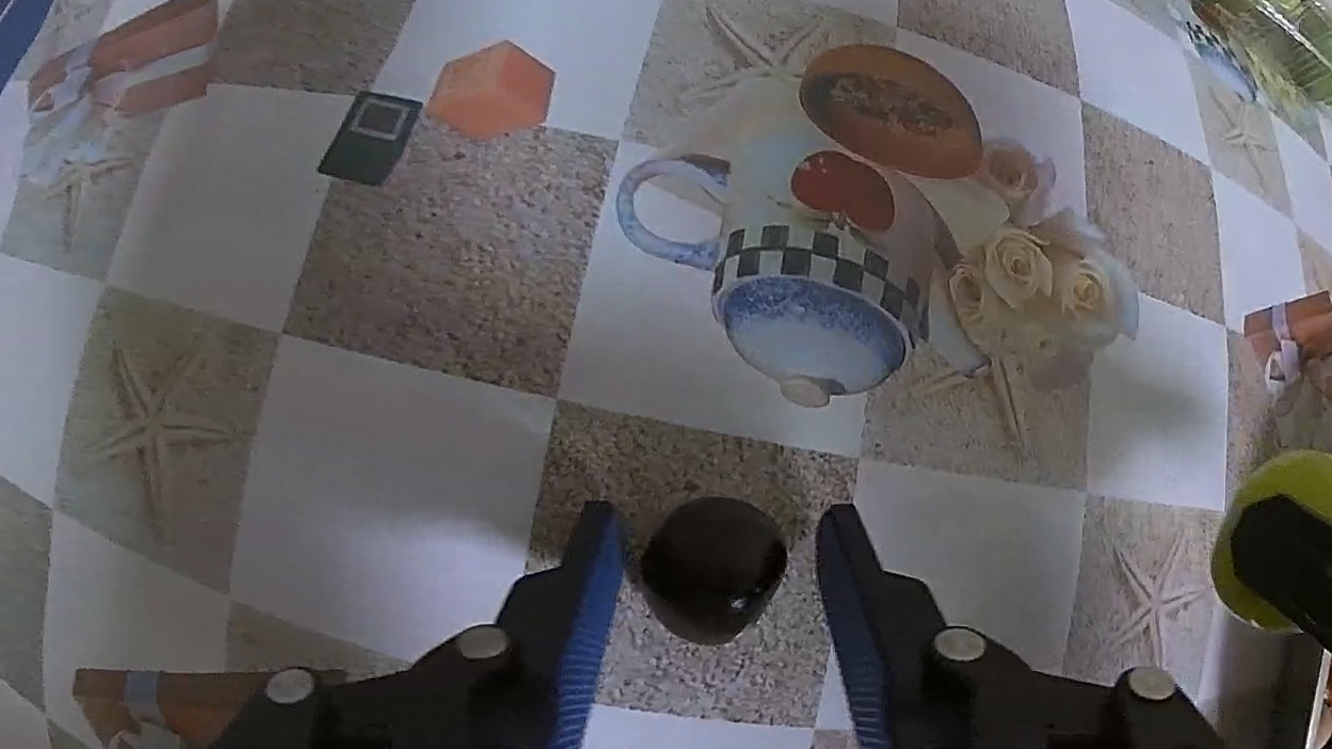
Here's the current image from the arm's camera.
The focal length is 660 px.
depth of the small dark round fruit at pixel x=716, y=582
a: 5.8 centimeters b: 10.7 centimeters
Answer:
b
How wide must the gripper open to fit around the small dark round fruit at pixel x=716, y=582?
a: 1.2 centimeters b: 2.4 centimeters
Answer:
b
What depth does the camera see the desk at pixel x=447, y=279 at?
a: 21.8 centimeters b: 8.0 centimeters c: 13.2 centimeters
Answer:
c
